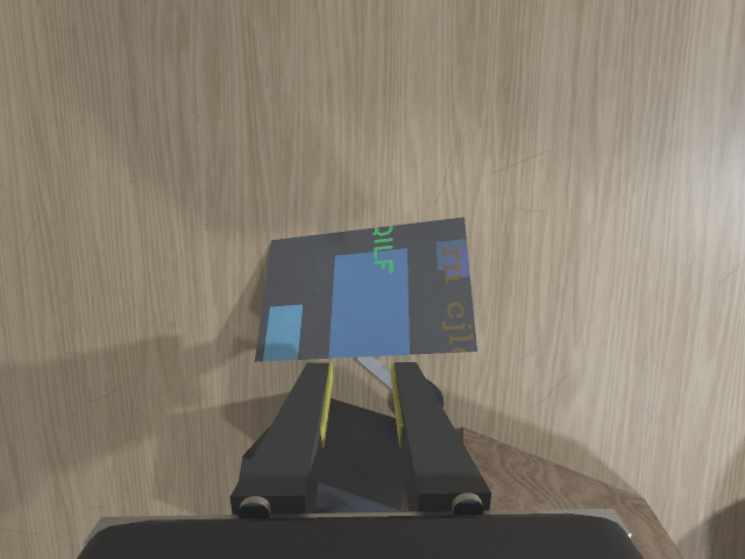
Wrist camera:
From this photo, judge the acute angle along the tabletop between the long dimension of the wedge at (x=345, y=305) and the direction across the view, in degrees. Around 7 deg.
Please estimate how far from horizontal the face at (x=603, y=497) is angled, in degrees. Around 90 deg.
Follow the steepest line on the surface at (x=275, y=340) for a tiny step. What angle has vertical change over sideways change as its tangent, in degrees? Around 33 deg.
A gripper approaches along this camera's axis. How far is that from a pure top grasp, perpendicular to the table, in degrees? Around 15 deg.
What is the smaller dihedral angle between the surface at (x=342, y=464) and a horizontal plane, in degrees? Around 90 deg.
